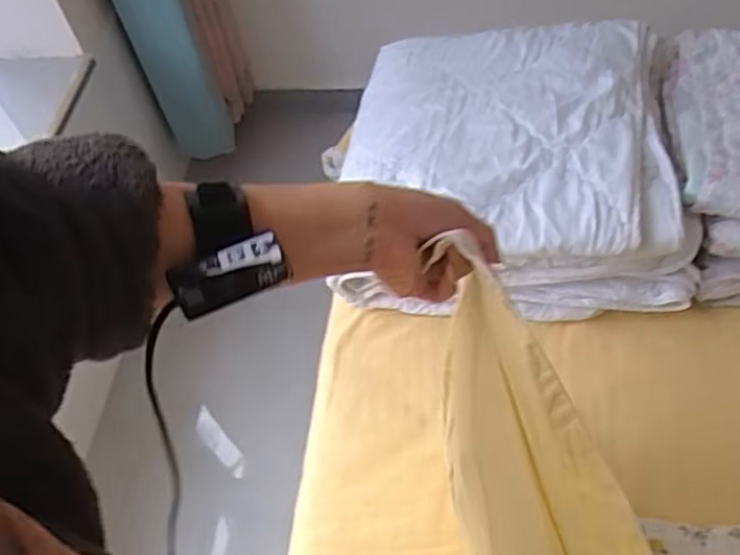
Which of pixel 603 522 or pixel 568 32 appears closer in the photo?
pixel 603 522

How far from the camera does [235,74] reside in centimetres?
207.9

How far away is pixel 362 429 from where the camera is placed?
38.95 inches

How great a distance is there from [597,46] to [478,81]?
19.2 centimetres

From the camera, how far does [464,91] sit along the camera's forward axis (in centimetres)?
112.0

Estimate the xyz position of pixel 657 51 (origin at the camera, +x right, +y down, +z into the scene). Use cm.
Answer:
(48.1, -37.5, 117.3)

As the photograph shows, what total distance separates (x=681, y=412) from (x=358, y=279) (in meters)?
0.506

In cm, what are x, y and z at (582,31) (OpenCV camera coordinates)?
(34.6, -39.4, 114.2)

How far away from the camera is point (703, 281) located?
100.2 cm

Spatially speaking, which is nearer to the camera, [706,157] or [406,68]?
[706,157]

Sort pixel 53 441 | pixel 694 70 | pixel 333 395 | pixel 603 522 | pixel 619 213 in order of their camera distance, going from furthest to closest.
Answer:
pixel 694 70, pixel 333 395, pixel 619 213, pixel 603 522, pixel 53 441

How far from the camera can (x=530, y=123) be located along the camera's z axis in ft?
3.397

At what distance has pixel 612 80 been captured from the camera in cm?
105.0

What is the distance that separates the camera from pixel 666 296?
3.221 ft

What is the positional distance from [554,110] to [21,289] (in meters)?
0.895

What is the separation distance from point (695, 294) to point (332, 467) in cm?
58.4

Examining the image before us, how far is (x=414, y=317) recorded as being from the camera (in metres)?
1.094

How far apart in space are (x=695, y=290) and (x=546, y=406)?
2.117ft

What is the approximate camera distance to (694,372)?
3.185 feet

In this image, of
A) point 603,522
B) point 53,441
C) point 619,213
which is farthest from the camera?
point 619,213

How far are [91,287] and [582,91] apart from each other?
86.0cm

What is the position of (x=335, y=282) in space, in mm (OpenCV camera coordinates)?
(-52, 9, 1064)

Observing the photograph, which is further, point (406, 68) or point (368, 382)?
point (406, 68)
